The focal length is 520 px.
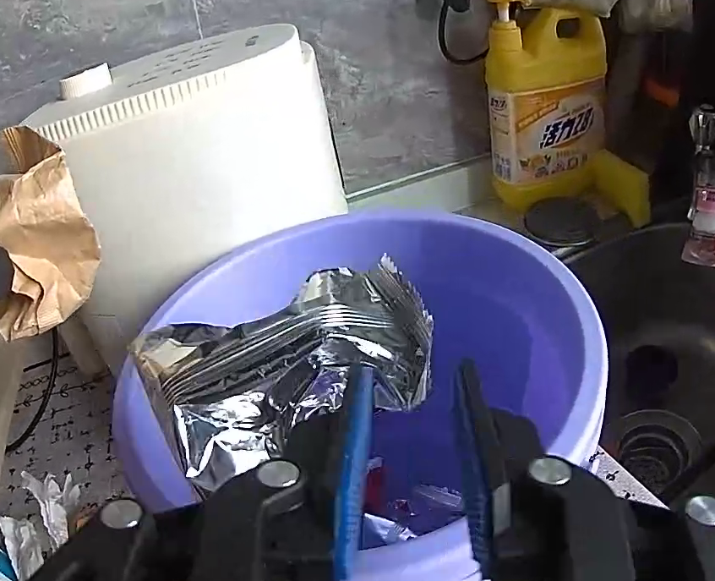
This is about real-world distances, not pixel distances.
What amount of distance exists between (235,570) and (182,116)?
224 millimetres

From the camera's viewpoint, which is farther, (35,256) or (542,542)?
(35,256)

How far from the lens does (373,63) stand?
0.485 m

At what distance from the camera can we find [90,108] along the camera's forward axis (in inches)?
9.15

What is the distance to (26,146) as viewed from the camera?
0.175 metres

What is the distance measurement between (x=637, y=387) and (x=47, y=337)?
0.649 metres

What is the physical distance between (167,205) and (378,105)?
0.316m

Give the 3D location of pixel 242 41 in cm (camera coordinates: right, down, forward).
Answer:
(-8.0, -16.3, 31.2)

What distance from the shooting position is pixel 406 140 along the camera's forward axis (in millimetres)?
541

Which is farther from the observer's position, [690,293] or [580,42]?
[690,293]

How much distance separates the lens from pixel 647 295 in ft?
1.726

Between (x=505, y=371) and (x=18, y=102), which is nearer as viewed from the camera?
(x=505, y=371)

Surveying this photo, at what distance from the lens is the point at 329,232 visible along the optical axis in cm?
27.3

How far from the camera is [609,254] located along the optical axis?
1.624 feet

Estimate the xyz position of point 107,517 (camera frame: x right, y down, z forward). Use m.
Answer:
(-0.039, 0.036, 0.068)

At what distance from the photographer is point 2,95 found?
0.377 m

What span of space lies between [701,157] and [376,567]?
46.2 centimetres

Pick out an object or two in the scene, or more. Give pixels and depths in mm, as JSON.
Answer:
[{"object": "purple basin", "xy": [567, 337], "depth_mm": 194}, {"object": "silver foil wrapper", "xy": [281, 363], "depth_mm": 130}]
